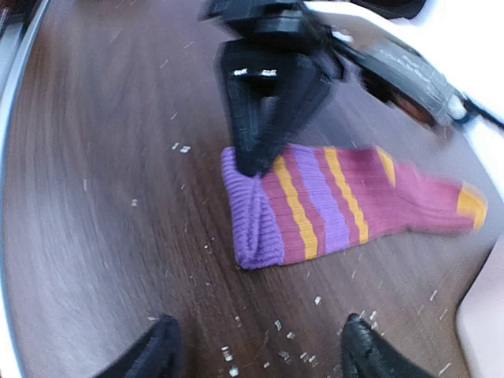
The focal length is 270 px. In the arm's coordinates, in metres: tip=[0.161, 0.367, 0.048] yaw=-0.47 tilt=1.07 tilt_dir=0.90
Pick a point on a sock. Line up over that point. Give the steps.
Sock: at (324, 201)
Going straight down, the gripper lands at: (234, 336)
Gap right in the picture: about 0.062 m
Gap up in the picture: about 0.091 m
Picture right, in the arm's axes = (cos(yaw), sin(yaw)) = (cos(-0.47), sin(-0.47)) = (0.892, -0.453)
Picture up, in the arm's axes = (-sin(yaw), cos(yaw)) = (0.453, 0.892)
Move = gap right * picture right + gap up * picture up = 0.062 * (0.892, -0.453) + 0.091 * (0.453, 0.892) = (0.097, 0.053) m
New position = tip + move = (0.161, 0.367) + (0.097, 0.053) = (0.258, 0.420) m
Distance to move = sqrt(0.097^2 + 0.053^2) = 0.111 m
Lined up already (within 0.02 m)? 0.111 >= 0.02, so no
